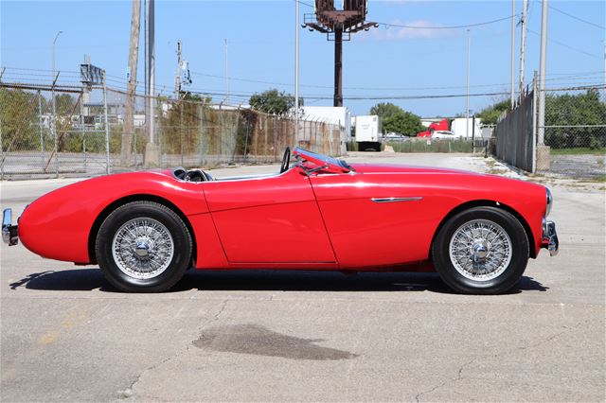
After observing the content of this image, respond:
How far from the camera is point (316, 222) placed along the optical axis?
18.2 feet

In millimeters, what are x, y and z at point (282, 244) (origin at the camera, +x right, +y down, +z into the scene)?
(-161, 341, 5578)

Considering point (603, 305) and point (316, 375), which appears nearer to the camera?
point (316, 375)

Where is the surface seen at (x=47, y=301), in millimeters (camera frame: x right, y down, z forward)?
(-2036, 797, 5625)

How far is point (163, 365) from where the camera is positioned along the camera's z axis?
410 cm

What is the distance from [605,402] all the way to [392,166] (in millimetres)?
3085

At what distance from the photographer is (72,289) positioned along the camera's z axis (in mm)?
6027

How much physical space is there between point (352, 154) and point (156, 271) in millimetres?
57722

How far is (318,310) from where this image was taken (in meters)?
5.29

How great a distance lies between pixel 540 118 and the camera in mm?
21000

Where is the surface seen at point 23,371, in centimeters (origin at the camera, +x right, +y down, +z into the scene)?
(-161, 98, 405)

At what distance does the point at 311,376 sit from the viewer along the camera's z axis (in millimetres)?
3943

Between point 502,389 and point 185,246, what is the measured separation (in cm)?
281

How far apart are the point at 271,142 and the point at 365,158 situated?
1484cm

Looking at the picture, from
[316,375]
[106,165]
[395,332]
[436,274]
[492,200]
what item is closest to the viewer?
[316,375]

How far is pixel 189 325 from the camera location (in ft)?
16.0

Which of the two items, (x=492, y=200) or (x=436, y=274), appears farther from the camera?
(x=436, y=274)

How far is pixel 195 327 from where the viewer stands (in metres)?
4.84

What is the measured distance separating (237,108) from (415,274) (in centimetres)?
2414

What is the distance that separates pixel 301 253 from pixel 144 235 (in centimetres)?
127

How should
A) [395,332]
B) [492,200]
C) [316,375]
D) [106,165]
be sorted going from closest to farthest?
[316,375], [395,332], [492,200], [106,165]

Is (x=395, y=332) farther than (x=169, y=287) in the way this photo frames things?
No

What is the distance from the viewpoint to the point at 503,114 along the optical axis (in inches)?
1569
